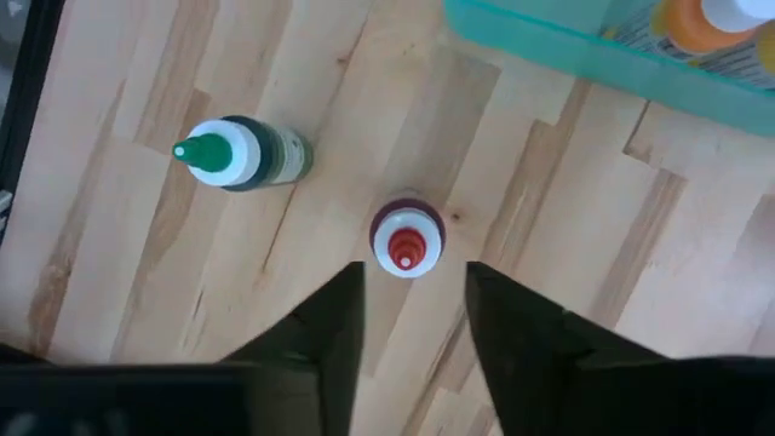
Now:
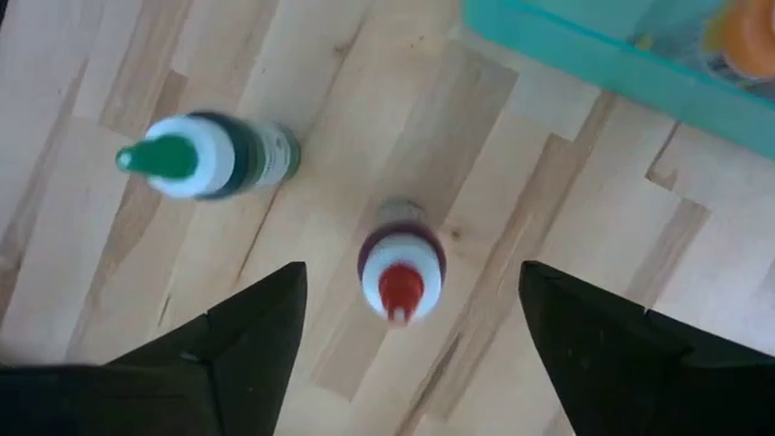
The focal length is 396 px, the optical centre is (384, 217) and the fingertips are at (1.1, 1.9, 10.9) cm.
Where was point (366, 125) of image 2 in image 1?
[369, 125]
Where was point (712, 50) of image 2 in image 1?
[659, 32]
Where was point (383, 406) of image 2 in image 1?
[402, 385]
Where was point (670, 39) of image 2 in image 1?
[627, 27]
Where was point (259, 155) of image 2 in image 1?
[280, 151]
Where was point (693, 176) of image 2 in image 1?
[667, 148]
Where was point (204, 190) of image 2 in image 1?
[236, 180]
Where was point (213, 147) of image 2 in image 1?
[243, 143]
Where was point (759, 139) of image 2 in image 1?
[722, 111]
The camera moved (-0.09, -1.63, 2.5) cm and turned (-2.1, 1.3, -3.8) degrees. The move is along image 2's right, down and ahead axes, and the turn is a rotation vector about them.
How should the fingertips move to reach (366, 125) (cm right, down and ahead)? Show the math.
In image 1: (369, 125)
Lens distortion: small
Without the rotation = (369, 125) rotated by (2.1, -1.3, 3.8) degrees = (366, 108)
Shift in y = 108 − 125 = -17 px
Pixels from centre = 108 − 217 = -109 px
Depth = (focal length × move down − pixels from centre × move ahead) ÷ shift = (396 × (-1.63) − (-109) × 2.5) ÷ (-17) = (-645.48 − (-272.5)) ÷ (-17) = -372.98 ÷ (-17) = 21.9 cm
Right of the camera = (x − centre x) × depth ÷ focal length = (366 − 384) × 21.9 ÷ 396 = -1.0 cm
Down from the camera = (y − centre y) × depth ÷ focal length = (125 − 217) × 21.9 ÷ 396 = -5.1 cm
From the fingertips = (right, down, depth) − fingertips = (-1.0, -5.1, 21.9) − (1.1, 1.9, 10.9) = (-2.1, -7.0, 11.0) cm
Would the fingertips close on that exact spot? no
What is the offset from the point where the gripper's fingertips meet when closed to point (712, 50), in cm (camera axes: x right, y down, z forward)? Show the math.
In image 1: (659, 32)
Lens distortion: small
Without the rotation = (659, 32) rotated by (2.1, -1.3, 3.8) degrees = (662, 36)
Shift in x = 662 − 712 = -50 px
Pixels from centre = 662 − 384 = 278 px
Depth = (focal length × move right − pixels from centre × move ahead) ÷ shift = (396 × (-0.09) − 278 × 2.5) ÷ (-50) = (-35.64 − 695) ÷ (-50) = -730.64 ÷ (-50) = 14.6 cm
Right of the camera ≈ 12.3 cm
Down from the camera ≈ -6.2 cm
From the fingertips = (right, down, depth) − fingertips = (12.3, -6.2, 14.6) − (1.1, 1.9, 10.9) = (11.2, -8.1, 3.7) cm
Would the fingertips close on that exact spot? no
